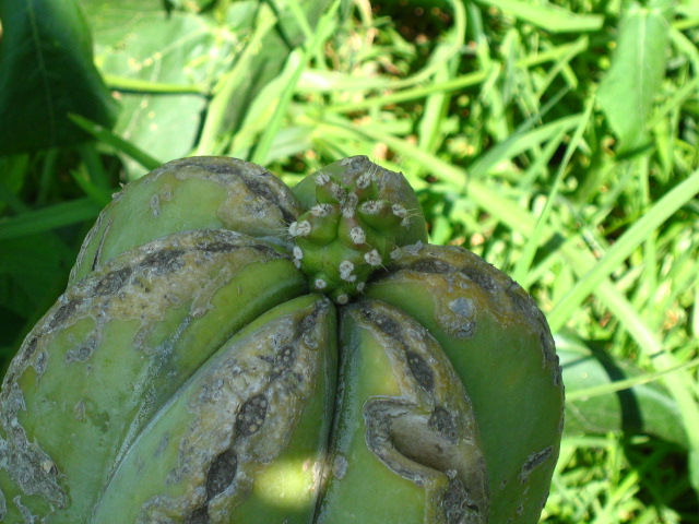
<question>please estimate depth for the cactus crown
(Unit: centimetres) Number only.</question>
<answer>27.7</answer>
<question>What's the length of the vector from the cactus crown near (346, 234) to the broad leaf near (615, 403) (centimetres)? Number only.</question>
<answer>16.4</answer>
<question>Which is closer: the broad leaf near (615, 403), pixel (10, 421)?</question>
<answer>pixel (10, 421)</answer>
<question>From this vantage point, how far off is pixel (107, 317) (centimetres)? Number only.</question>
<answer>27.6</answer>
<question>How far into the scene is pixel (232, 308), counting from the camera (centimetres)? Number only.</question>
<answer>27.8</answer>
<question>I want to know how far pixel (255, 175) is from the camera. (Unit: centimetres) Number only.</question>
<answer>30.7</answer>
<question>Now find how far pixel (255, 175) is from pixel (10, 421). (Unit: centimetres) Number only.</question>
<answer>8.4</answer>
